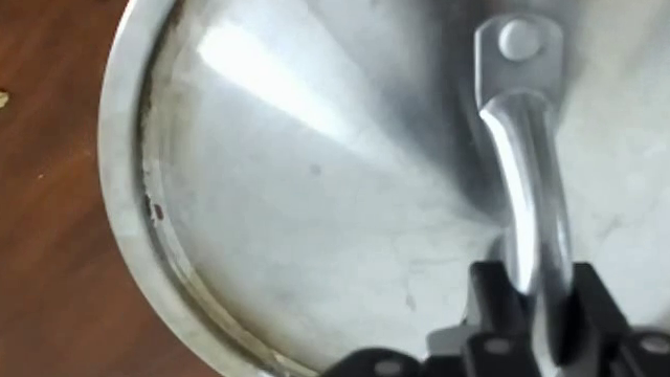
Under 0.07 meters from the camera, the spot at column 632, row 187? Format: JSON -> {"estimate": false}
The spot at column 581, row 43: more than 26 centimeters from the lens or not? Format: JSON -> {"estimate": false}
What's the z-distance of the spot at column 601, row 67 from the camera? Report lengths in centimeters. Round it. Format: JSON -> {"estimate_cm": 17}
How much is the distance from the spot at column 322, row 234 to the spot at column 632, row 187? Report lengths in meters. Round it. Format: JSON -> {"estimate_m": 0.08}
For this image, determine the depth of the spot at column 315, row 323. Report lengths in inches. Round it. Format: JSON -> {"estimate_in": 8}
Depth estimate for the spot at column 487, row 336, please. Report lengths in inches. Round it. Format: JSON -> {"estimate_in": 5}
